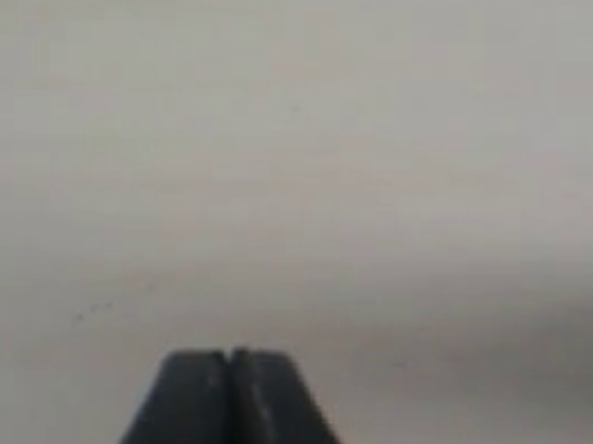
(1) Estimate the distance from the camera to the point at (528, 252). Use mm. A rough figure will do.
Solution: 425 millimetres
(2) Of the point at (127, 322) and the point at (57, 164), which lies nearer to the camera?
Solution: The point at (127, 322)
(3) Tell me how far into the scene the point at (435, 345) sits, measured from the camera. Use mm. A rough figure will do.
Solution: 382 millimetres
